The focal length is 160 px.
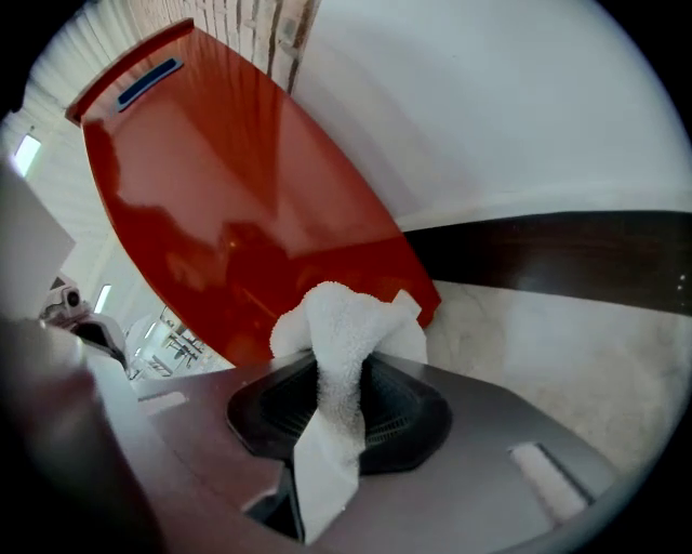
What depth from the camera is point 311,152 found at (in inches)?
4.47

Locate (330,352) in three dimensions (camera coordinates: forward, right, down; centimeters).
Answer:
(8.2, -0.7, 4.3)

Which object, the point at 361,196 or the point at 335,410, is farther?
the point at 361,196

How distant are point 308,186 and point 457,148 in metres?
0.12

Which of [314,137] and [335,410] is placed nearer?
[335,410]

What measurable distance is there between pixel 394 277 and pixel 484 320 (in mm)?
115

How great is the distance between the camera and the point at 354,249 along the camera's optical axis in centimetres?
13.5

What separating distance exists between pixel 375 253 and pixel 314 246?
5.4 cm

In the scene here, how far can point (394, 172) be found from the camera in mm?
161

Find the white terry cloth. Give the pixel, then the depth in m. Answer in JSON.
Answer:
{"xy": [343, 325], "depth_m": 0.088}

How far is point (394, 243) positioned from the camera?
144 mm

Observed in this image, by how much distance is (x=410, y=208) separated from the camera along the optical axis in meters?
0.18

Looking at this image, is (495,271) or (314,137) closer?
(314,137)

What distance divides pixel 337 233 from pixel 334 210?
0.061ft

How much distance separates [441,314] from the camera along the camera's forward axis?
18.3cm

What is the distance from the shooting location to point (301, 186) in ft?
0.38

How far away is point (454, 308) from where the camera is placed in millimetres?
175

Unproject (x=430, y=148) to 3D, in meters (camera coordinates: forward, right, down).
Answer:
(0.113, 0.077, -0.107)
